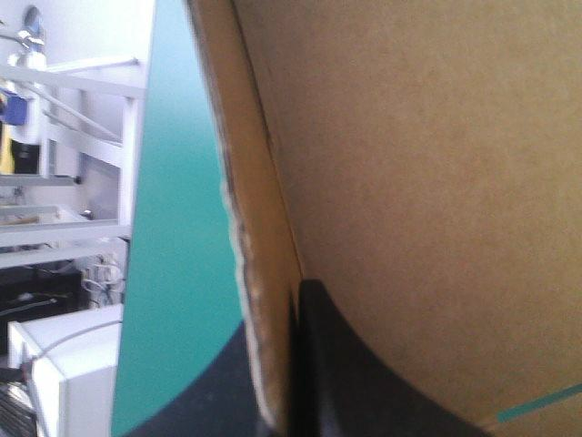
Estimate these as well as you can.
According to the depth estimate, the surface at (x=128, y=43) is 2.20 meters from the camera.
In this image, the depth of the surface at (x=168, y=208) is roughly 0.50 meters.
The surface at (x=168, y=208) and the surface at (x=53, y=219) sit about 2.34 meters from each other.
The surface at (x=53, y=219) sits 2.53 meters from the camera.
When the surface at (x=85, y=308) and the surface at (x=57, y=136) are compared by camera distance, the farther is the surface at (x=57, y=136).
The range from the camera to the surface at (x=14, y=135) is 2.05 meters.
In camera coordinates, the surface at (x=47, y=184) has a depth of 2.59 meters.
